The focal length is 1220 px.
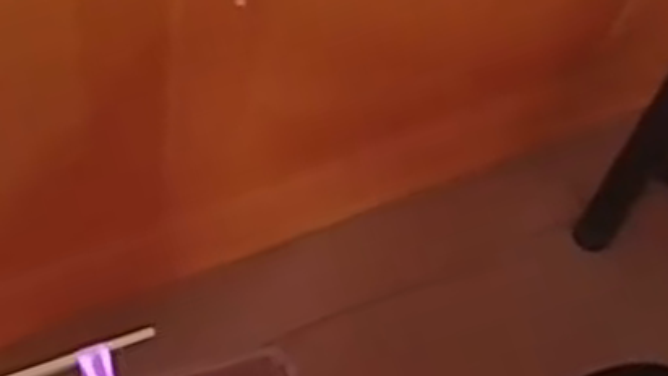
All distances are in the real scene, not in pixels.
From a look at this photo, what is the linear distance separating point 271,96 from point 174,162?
0.097 m

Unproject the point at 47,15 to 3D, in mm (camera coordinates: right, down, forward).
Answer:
(-186, -112, 776)

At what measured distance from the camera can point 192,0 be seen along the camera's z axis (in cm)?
83.7

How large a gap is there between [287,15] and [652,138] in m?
0.462

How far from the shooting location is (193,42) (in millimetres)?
887

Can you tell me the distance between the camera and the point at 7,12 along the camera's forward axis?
0.752m

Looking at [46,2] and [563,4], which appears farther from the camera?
[563,4]

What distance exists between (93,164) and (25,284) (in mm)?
122

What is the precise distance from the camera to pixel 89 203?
0.971 metres

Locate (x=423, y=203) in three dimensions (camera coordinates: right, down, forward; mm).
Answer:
(99, 17, 1398)

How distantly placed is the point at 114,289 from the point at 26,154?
197mm

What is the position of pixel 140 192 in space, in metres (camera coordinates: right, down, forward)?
(-0.160, 0.003, 0.998)

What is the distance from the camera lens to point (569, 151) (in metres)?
1.340

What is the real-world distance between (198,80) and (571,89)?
1.667 ft

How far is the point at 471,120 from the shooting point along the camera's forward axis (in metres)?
1.347

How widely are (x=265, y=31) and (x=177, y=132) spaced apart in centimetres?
12.2

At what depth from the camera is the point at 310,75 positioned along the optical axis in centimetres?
101.4

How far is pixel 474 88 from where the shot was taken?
1336mm

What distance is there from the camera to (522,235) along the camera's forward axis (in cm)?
138.8
